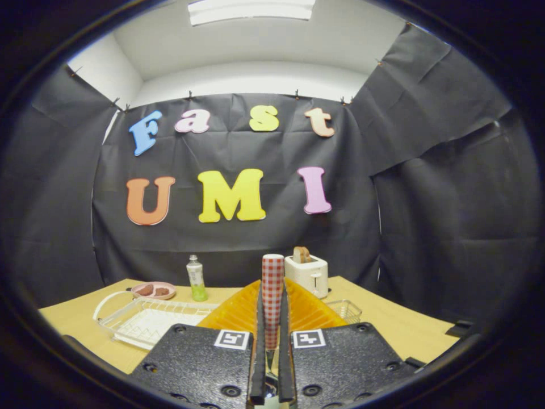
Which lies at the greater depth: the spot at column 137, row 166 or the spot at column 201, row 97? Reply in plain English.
The farther one is the spot at column 201, row 97.
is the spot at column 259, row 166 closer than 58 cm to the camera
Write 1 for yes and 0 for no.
0
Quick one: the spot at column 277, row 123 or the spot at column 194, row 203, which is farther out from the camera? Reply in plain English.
the spot at column 277, row 123
